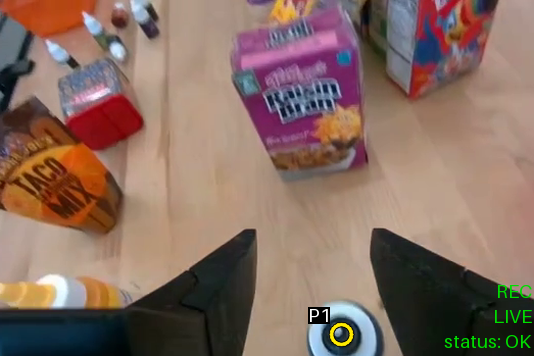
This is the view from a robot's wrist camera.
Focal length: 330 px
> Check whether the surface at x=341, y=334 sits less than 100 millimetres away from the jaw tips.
no
